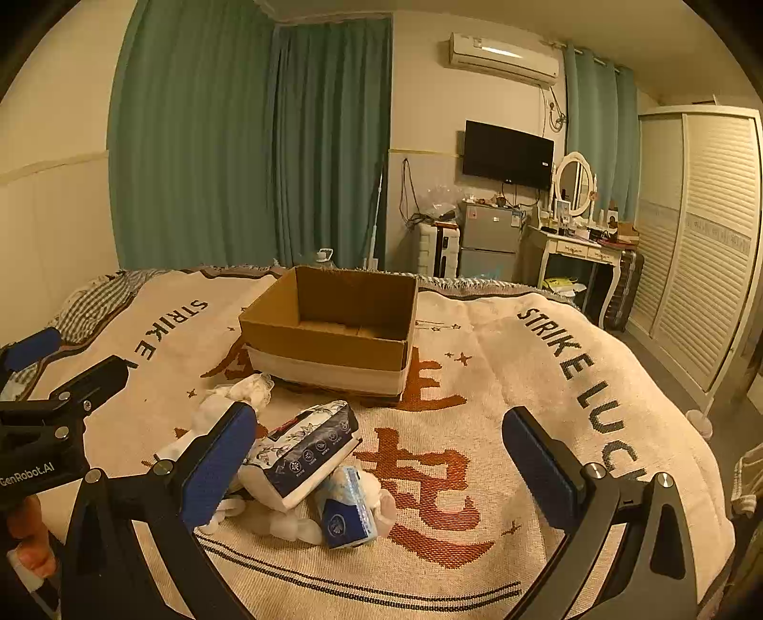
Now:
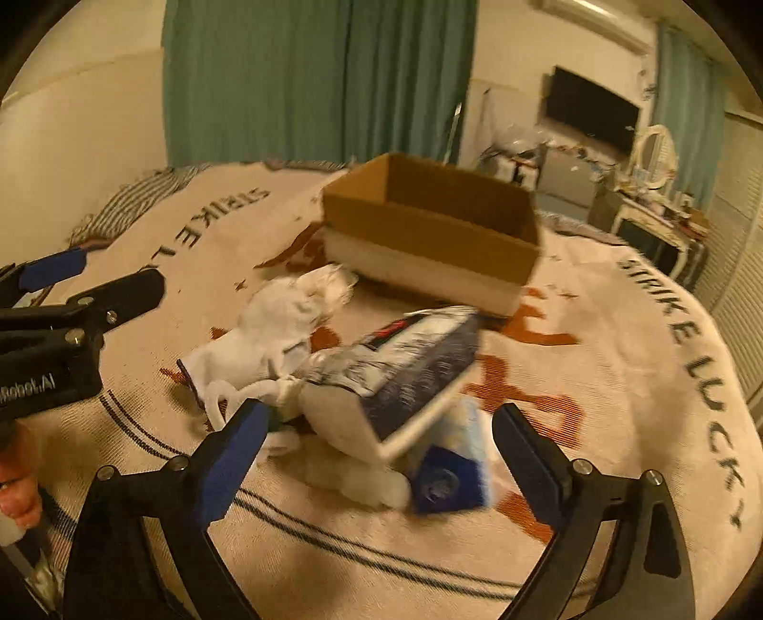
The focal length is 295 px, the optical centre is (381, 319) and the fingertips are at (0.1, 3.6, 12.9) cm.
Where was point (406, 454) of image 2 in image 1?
[313, 506]
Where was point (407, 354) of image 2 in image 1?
[293, 441]
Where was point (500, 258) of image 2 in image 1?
[375, 354]
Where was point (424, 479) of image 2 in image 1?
[327, 522]
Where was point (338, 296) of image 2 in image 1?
[261, 399]
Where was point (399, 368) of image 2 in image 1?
[287, 451]
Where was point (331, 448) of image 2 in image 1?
[265, 508]
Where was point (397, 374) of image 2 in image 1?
[286, 455]
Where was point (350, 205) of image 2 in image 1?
[259, 330]
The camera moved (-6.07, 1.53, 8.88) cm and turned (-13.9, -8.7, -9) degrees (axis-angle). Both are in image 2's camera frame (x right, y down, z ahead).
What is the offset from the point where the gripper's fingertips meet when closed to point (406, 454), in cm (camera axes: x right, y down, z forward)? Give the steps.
In image 1: (313, 506)
Lens distortion: too large to triangulate
Estimated depth ≈ 17.6 cm
Right of the camera ≈ 1.6 cm
Down from the camera ≈ 8.7 cm
From the fingertips = (right, down, depth) - fingertips = (1.6, 8.7, 17.6) - (0.1, 3.6, 12.9) = (1.5, 5.1, 4.7) cm
Between the fingers? no
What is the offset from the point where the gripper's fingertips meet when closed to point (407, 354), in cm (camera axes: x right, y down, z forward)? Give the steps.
In image 1: (293, 441)
Lens distortion: too large to triangulate
Estimated depth ≈ 15.7 cm
Right of the camera = (x - centre x) × depth / focal length = (407 - 381) × 15.7 / 295 = 1.4 cm
Down from the camera = (y - centre y) × depth / focal length = (354 - 319) × 15.7 / 295 = 1.9 cm
From the fingertips = (right, down, depth) - fingertips = (1.4, 1.9, 15.7) - (0.1, 3.6, 12.9) = (1.3, -1.7, 2.8) cm
Between the fingers? no
